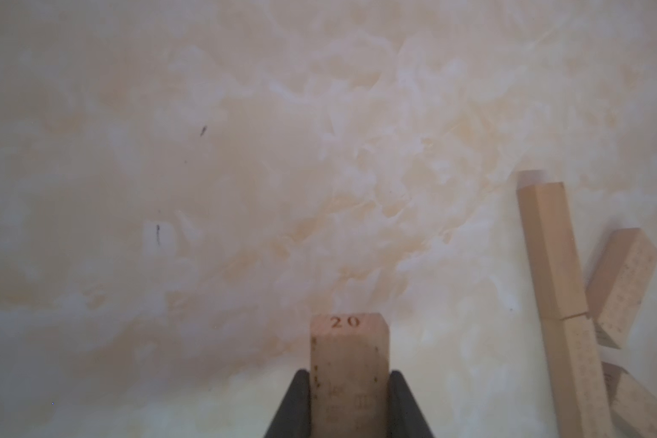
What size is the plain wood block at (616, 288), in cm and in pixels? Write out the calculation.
True size ≈ 7.8 cm
Edges: (597, 337), (640, 229)
Size in pixels = √((640 - 597)² + (337 - 229)²) = 116 px
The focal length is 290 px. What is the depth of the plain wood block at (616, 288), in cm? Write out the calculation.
Depth = focal length · true size / size in pixels = 290 · 7.8 / 116 = 19.5 cm
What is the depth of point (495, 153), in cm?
18.4
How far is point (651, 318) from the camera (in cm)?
20.7
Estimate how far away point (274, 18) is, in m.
0.152
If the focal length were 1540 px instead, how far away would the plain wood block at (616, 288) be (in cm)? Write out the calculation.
Depth = focal length · true size / size in pixels = 1540 · 7.8 / 116 = 103.6 cm
